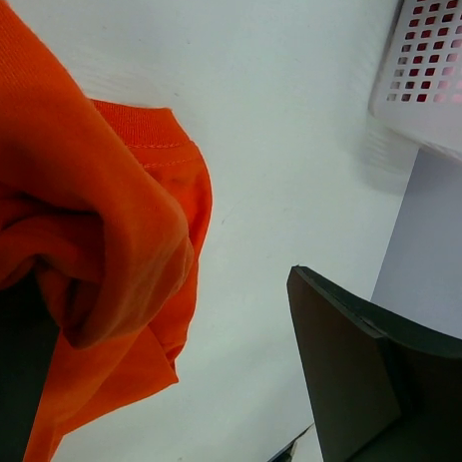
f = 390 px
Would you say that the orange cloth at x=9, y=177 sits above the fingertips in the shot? yes
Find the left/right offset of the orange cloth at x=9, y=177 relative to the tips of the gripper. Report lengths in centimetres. 3.8 centimeters to the left
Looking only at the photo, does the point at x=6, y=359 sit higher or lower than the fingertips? lower
